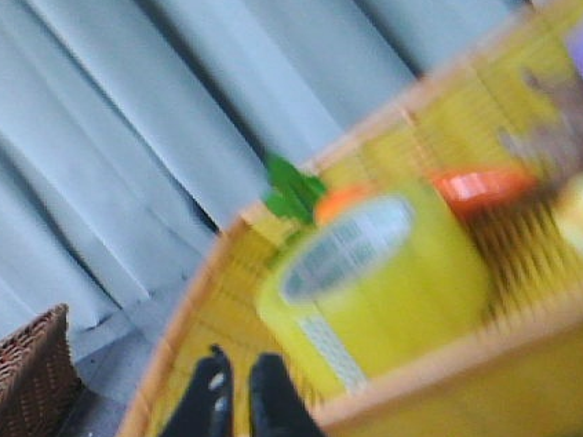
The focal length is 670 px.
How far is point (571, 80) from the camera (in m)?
0.381
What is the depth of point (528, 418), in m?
0.225
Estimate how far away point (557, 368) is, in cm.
20.4
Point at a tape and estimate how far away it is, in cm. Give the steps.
Pixel: (375, 277)
Opposite edges: (274, 336), (469, 238)
Span in pixels = sqrt((469 - 274)^2 + (336 - 238)^2) = 218 px
Actual span ≈ 10.8 cm
Depth = focal length * actual span / span in pixels = 670 * 10.8 / 218 = 33.2 cm
